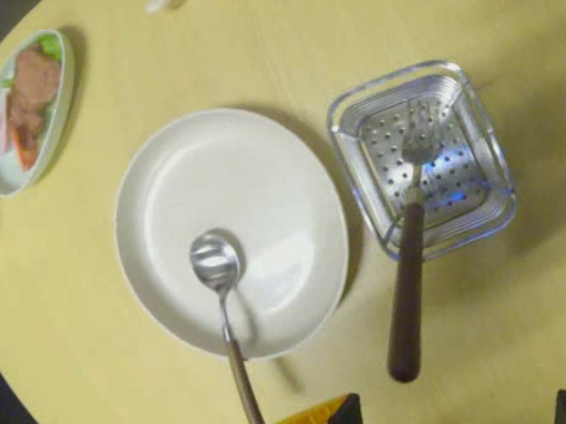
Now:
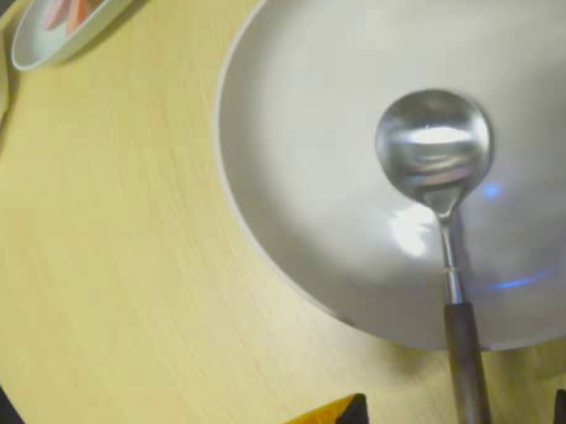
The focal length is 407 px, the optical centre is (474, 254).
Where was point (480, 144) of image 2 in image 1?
[234, 263]
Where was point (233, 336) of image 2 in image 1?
[156, 355]
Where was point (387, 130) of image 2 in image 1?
[193, 257]
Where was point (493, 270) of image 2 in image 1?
[255, 322]
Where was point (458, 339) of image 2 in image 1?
[231, 359]
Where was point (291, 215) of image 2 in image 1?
[163, 298]
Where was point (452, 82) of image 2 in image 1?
[219, 223]
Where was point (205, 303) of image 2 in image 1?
[139, 338]
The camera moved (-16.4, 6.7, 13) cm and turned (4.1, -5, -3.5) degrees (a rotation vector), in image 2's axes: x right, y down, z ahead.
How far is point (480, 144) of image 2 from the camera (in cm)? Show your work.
Match in image 1: (234, 263)
Lens distortion: too large to triangulate
Depth by eye ≈ 16.4 cm
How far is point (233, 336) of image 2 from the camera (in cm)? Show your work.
Match in image 1: (156, 355)
Lens distortion: too large to triangulate
Depth by eye ≈ 18.5 cm
